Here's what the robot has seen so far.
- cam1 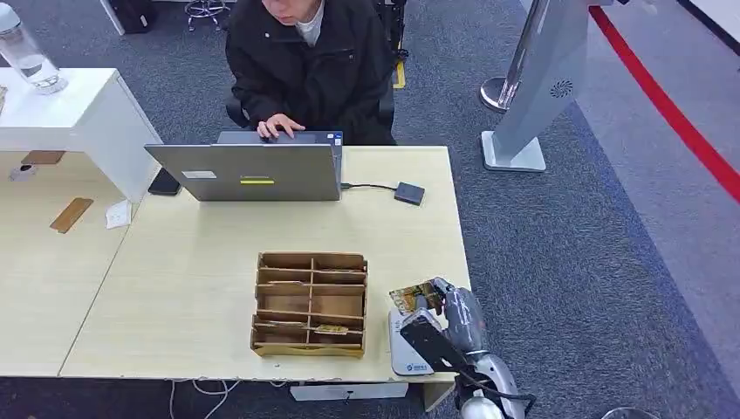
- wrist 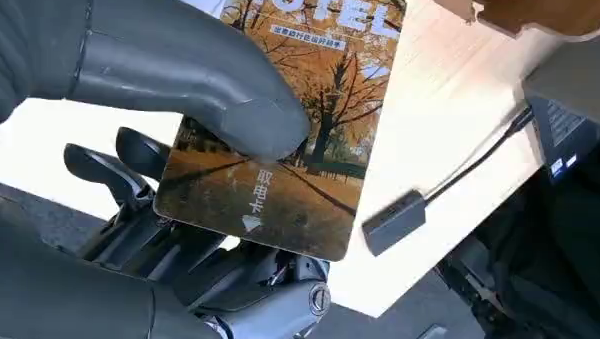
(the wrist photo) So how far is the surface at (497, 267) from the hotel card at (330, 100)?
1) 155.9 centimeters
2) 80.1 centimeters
2)
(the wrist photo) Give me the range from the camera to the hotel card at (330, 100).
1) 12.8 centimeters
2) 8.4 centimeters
1)
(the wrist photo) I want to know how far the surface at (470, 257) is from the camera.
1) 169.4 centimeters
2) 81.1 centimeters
2)
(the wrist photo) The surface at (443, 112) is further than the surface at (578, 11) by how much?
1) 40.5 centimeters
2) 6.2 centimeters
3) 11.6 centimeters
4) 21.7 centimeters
4)
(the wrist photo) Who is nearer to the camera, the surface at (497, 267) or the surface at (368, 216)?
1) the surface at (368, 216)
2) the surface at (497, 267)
1)
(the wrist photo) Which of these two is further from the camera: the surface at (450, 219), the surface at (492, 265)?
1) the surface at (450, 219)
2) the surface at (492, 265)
2)
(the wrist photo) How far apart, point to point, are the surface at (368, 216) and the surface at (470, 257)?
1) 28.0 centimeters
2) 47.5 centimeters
2)
